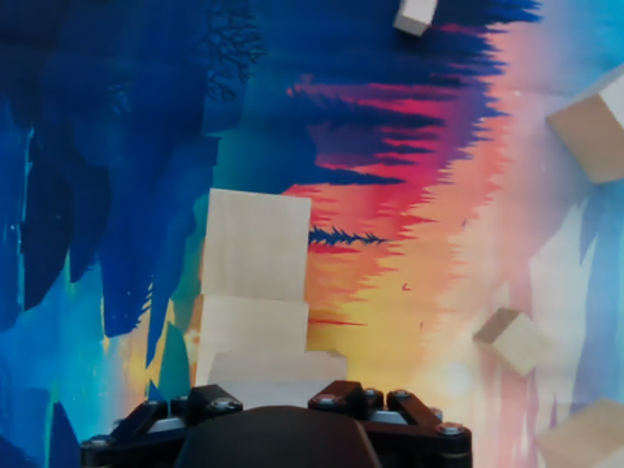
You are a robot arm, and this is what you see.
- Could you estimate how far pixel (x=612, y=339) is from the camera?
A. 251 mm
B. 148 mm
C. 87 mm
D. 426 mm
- D
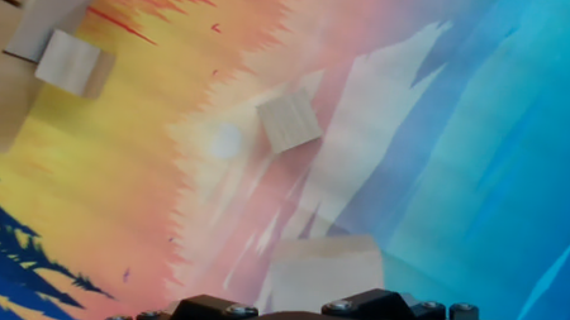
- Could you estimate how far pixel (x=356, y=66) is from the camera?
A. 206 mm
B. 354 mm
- B
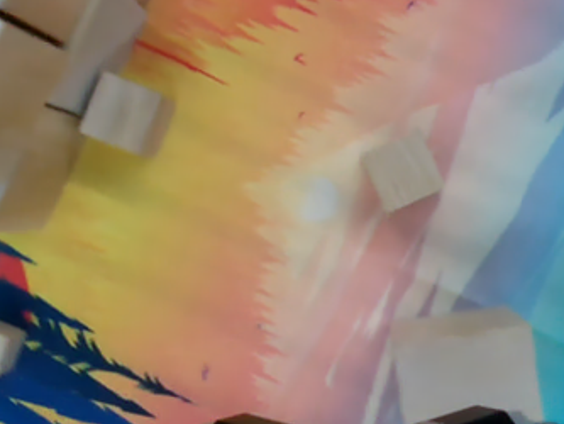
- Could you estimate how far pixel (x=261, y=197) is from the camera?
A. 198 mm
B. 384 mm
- B
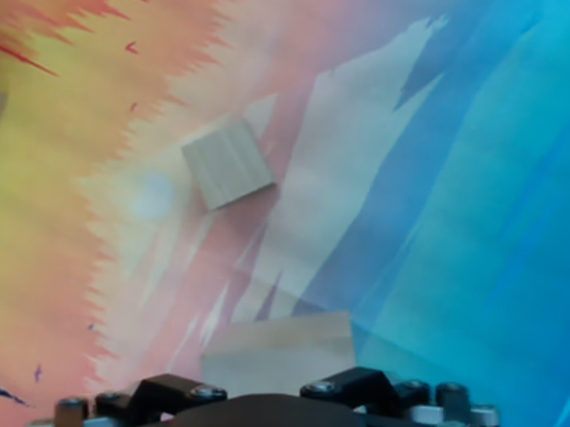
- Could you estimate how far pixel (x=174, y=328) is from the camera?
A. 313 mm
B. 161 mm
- A
